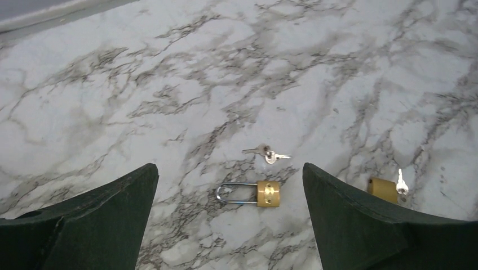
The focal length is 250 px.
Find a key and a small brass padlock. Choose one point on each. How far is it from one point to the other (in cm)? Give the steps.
Key: at (273, 157), depth ≈ 30.7 cm
Small brass padlock: at (268, 187), depth ≈ 28.2 cm
Gap in the image plane ≈ 3.4 cm
Depth gap = 30.7 - 28.2 = 2.5 cm
Total distance = √(gap in the image plane² + depth gap²) = √(3.4² + 2.5²) = 4.2 cm
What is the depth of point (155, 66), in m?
0.326
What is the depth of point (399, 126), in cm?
34.6
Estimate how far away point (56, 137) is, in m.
0.282
